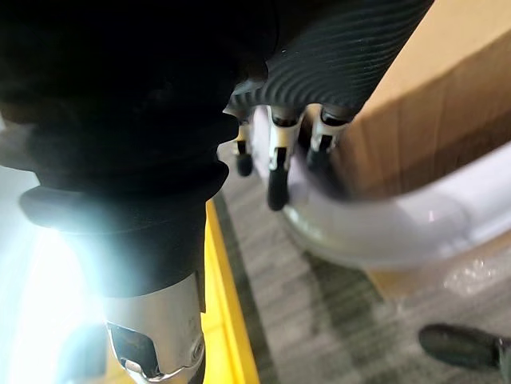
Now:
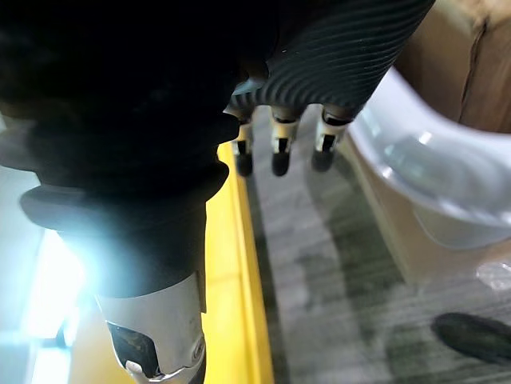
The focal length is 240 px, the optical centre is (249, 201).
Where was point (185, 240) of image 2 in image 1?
on the gripper
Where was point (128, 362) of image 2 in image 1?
on the gripper
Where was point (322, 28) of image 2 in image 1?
on the gripper
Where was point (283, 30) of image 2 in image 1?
on the gripper
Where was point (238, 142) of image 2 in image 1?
on the gripper
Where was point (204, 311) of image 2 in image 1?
on the gripper
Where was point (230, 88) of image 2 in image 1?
on the gripper
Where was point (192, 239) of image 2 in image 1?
on the gripper
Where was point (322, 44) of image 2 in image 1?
on the gripper
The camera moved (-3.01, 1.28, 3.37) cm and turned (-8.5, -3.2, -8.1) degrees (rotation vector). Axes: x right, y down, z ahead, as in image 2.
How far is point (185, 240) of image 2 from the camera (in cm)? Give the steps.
Match in image 1: it moves with the camera, so can't triangulate
Estimated depth ≈ 6.9 cm
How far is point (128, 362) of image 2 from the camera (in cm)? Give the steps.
Match in image 1: it moves with the camera, so can't triangulate
Estimated depth ≈ 7.5 cm
